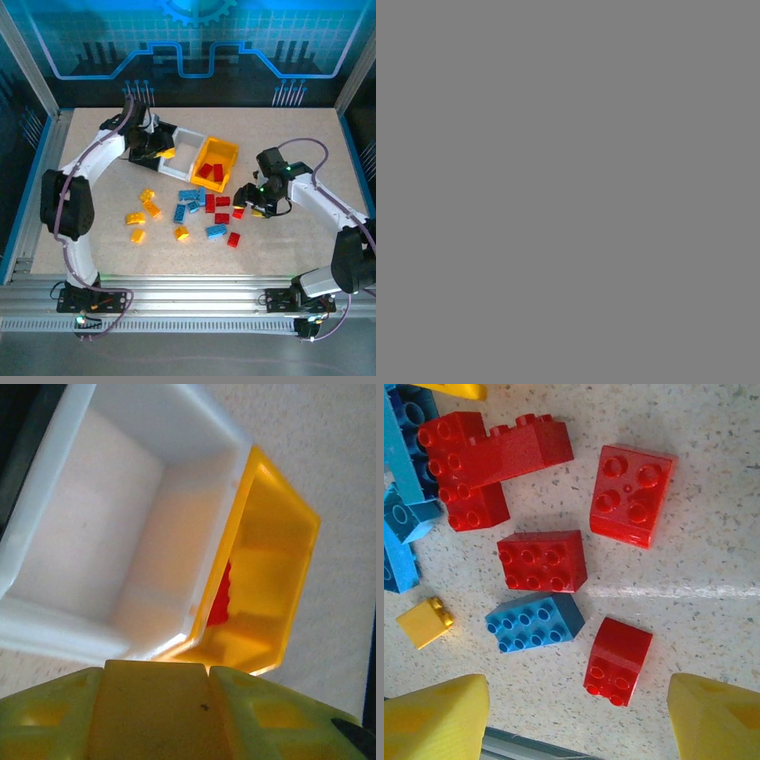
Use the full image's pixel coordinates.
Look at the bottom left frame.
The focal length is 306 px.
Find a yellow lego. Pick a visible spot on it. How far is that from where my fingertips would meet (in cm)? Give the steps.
Where the fingertips would meet: at (156, 683), depth ≈ 9.3 cm
Yellow lego: at (152, 705), depth ≈ 7.2 cm
Ahead = object depth - fingertip depth = 7.2 - 9.3 = -2.1 cm
Right of the fingertips ≈ -0.1 cm
Down from the fingertips ≈ -0.3 cm
Total distance = √(ahead² + right² + down²) = √((-2.1)² + (-0.1)² + (-0.3)²) = 2.1 cm
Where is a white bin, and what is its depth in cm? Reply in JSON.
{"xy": [98, 533], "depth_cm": 23.1}
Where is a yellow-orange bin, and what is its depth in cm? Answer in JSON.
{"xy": [270, 564], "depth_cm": 29.2}
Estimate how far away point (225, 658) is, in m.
0.284
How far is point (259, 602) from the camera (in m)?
0.289
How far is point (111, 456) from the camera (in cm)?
23.2
